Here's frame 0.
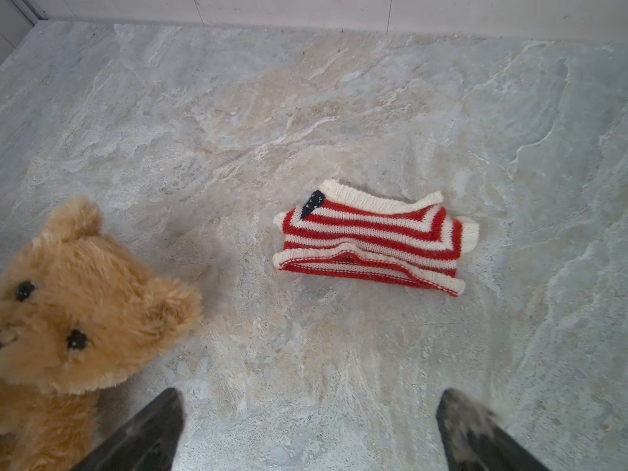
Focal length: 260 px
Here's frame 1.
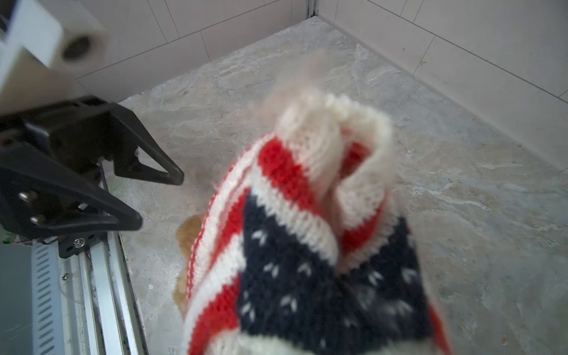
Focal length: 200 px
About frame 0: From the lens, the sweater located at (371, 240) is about 27.5 centimetres away.
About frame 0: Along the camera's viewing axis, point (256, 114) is 37.9 centimetres out.
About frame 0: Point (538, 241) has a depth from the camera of 26.9 centimetres.
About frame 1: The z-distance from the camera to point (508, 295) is 27.7 centimetres.
